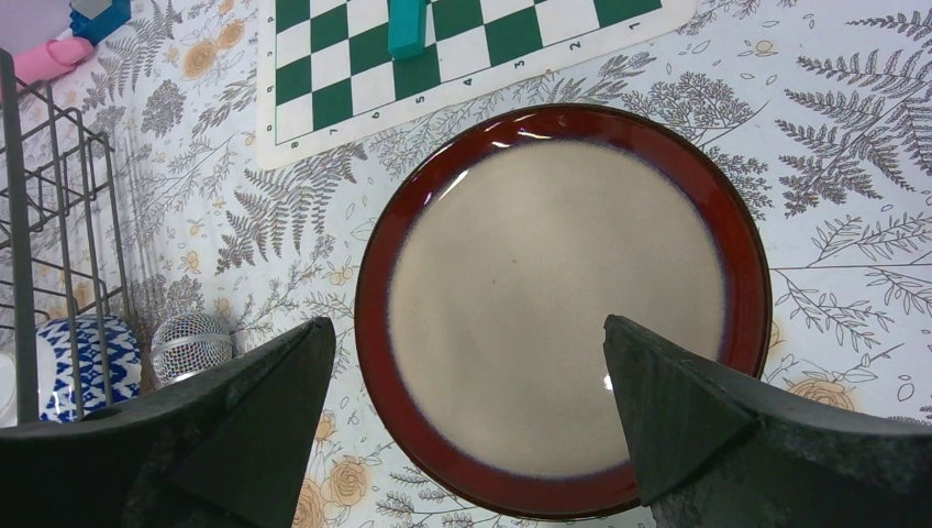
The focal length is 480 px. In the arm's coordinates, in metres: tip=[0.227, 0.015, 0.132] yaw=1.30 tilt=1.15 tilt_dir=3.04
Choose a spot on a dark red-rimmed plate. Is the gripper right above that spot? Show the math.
Dark red-rimmed plate: pixel (597, 494)
Spot straight below the gripper: (543, 351)
Error right in the image ≈ 0.025 m
Error up in the image ≈ -0.064 m
Image right, in the arm's axes = (cos(yaw), sin(yaw)) = (cos(1.30), sin(1.30)) = (0.267, 0.964)
Image up, in the arm's axes = (-sin(yaw), cos(yaw)) = (-0.964, 0.267)
Move = error right × image right + error up × image up = 0.025 × (0.267, 0.964) + (-0.064) × (-0.964, 0.267) = (0.068, 0.007) m
Goal = tip + move = (0.227, 0.015) + (0.068, 0.007) = (0.295, 0.022) m
Length of the move = √(0.068² + 0.007²) = 0.068 m
Lined up (within 0.02 m)? 0.068 ≥ 0.02, so no
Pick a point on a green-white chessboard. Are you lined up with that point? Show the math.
Green-white chessboard: pixel (337, 92)
Spot straight below the gripper: (543, 351)
Error right in the image ≈ -0.161 m
Error up in the image ≈ 0.206 m
Image right, in the arm's axes = (cos(yaw), sin(yaw)) = (cos(1.30), sin(1.30)) = (0.267, 0.964)
Image up, in the arm's axes = (-sin(yaw), cos(yaw)) = (-0.964, 0.267)
Move = error right × image right + error up × image up = -0.161 × (0.267, 0.964) + 0.206 × (-0.964, 0.267) = (-0.242, -0.100) m
Goal = tip + move = (0.227, 0.015) + (-0.242, -0.100) = (-0.015, -0.085) m
Length of the move = √((-0.242)² + (-0.100)²) = 0.262 m
Lined up (within 0.02 m)? 0.262 ≥ 0.02, so no
